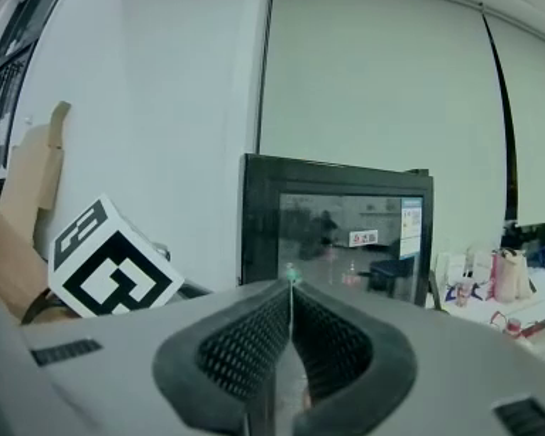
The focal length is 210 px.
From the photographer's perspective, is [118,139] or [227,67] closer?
[227,67]

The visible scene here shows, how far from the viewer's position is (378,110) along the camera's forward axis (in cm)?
103.0

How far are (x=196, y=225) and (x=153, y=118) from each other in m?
0.617

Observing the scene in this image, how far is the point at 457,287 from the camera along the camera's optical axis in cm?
99.8

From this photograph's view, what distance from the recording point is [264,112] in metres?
1.085

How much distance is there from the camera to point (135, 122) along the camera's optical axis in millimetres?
1015

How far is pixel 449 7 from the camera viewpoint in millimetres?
826

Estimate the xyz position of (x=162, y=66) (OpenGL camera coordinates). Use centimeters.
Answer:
(-65.2, 82.4, -95.5)

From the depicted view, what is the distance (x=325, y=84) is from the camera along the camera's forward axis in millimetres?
1033

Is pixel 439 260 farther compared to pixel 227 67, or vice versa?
pixel 439 260

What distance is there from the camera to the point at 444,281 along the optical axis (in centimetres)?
106.2

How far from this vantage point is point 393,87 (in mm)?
998

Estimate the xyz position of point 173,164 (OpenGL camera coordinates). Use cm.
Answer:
(-50.3, 25.5, -101.5)

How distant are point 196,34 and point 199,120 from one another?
54.4cm

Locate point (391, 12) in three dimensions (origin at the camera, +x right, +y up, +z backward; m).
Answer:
(0.811, 1.374, -0.904)

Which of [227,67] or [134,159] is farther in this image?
[134,159]

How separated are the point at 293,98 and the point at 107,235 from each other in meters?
1.180

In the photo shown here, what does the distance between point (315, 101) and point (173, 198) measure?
92.0 centimetres

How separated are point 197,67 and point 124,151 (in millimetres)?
621

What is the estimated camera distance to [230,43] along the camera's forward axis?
0.890m

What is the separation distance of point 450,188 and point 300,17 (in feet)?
4.786
